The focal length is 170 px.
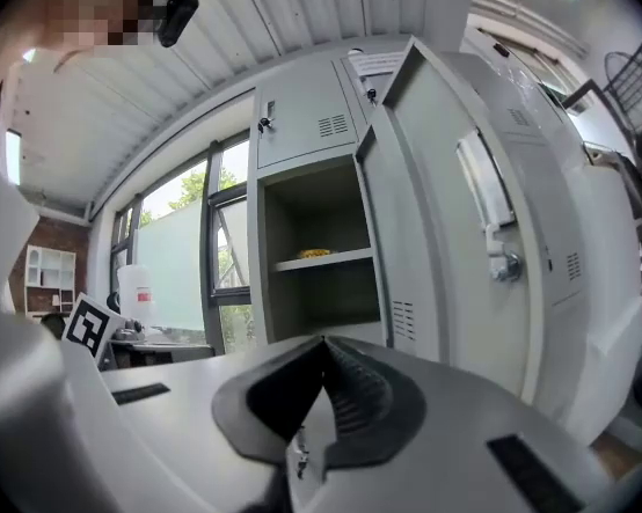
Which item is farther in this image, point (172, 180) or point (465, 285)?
point (172, 180)

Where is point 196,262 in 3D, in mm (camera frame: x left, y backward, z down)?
(1125, -1394, 59)

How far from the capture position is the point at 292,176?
1.339ft

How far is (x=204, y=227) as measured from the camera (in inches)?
50.78

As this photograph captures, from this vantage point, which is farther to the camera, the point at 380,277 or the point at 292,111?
the point at 292,111

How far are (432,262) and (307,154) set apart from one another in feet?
1.17

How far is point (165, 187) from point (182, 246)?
1.01 metres

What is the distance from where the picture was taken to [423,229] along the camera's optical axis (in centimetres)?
19.2

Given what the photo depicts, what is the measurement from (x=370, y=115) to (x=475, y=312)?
0.46 meters

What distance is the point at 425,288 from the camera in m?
0.20

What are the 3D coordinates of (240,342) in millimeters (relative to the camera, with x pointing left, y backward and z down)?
(631, -1235, 676)

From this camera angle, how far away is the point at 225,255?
1.37 metres

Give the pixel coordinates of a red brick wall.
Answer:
(53, 237)

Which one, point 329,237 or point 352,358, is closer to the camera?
point 352,358

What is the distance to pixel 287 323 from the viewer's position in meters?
0.52

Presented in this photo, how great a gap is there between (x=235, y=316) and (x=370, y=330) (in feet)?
3.69

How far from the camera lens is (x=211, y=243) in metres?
1.30

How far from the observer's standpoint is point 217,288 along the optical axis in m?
1.27
